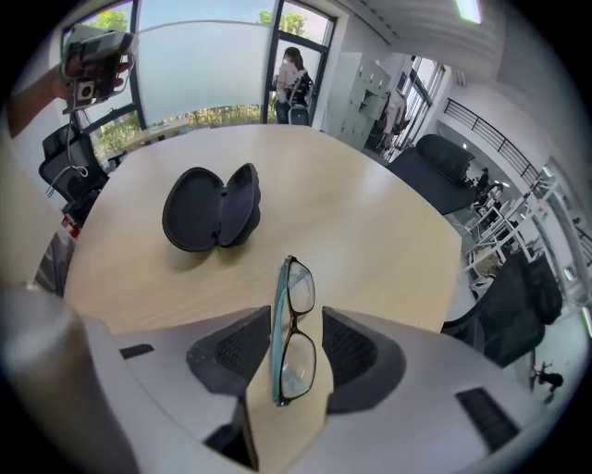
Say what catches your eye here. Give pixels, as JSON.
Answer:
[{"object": "glasses", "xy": [294, 332]}]

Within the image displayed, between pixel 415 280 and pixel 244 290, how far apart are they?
0.866ft

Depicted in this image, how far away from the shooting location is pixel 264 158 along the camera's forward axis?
345 mm

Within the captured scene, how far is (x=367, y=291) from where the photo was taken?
0.167m

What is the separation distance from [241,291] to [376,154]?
3441mm

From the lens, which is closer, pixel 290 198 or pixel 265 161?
pixel 290 198

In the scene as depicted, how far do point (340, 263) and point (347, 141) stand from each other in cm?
267.2

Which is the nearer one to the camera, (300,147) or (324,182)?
(324,182)

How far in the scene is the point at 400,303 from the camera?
161 mm

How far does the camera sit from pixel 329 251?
0.196 m

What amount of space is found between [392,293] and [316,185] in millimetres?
249

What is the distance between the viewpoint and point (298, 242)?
0.198 m

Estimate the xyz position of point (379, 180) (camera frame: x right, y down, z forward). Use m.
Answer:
(0.271, -0.187, 0.387)

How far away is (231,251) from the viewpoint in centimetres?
17.3

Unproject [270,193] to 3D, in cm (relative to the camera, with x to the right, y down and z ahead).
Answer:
(-4.6, -8.6, 25.5)

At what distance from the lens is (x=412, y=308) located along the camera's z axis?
0.515 ft

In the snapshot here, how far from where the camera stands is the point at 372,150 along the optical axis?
252.7 cm

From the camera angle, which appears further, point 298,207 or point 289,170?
point 289,170
